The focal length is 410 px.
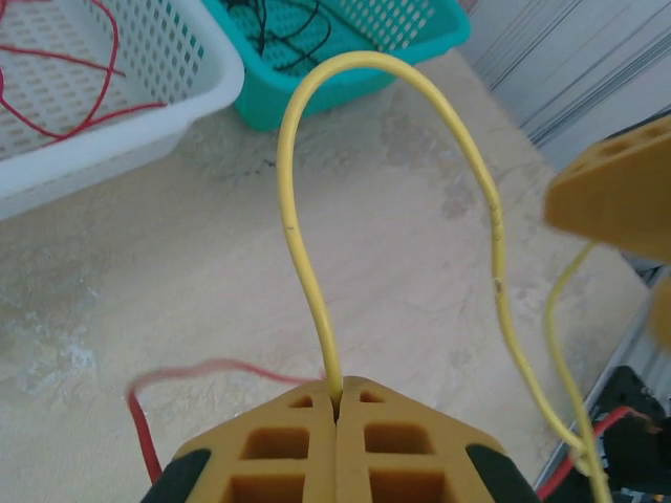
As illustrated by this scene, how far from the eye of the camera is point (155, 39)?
0.309m

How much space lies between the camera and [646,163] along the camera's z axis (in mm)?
127

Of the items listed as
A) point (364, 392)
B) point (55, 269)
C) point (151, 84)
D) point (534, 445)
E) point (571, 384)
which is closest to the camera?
point (364, 392)

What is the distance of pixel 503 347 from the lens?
405mm

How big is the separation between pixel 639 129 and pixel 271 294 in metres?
0.260

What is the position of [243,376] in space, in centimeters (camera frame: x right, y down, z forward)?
(-6.5, 9.4, 30.1)

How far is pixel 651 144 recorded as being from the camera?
126 millimetres

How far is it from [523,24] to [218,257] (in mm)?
534

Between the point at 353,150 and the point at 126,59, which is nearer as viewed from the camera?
the point at 126,59

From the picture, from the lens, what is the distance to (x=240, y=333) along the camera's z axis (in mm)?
312

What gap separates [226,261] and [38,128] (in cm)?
16.3

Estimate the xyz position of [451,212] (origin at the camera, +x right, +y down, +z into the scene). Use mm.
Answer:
(132, -40, 448)

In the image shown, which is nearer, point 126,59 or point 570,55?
point 126,59

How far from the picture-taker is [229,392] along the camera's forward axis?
0.293 m

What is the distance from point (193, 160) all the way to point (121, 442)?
0.221 m

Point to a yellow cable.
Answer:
(286, 199)

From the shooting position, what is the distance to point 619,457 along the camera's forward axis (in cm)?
36.2

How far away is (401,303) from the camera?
378 millimetres
